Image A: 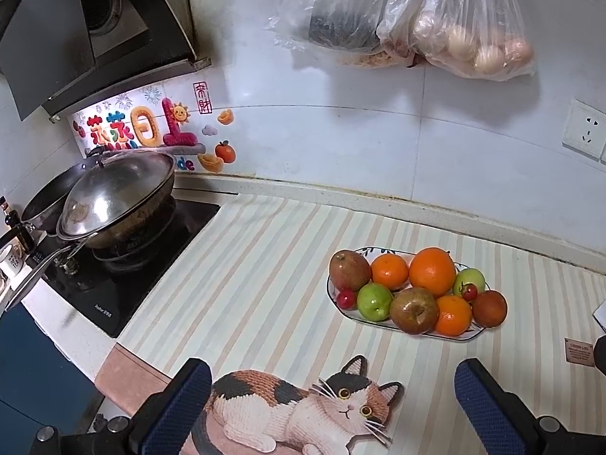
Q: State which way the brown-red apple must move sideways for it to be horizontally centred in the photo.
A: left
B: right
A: A
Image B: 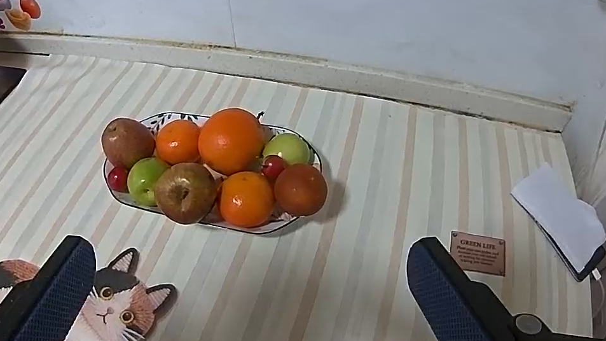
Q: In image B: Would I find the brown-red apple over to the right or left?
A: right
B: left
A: B
